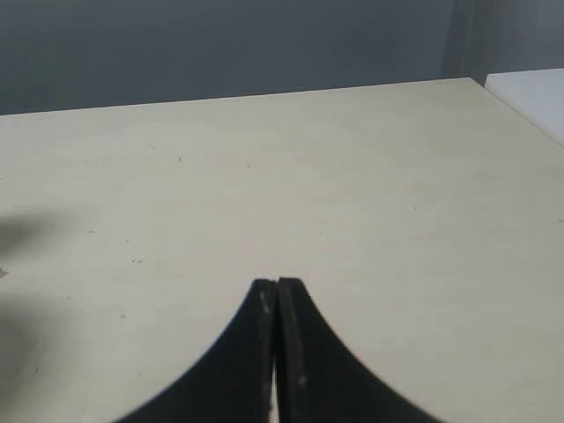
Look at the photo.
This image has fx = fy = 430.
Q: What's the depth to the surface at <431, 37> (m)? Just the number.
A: 0.948
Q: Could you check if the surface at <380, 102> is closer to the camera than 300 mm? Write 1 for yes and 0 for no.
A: 0
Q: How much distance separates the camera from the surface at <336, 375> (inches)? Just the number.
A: 2.8
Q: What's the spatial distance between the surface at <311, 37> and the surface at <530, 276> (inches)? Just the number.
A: 26.8
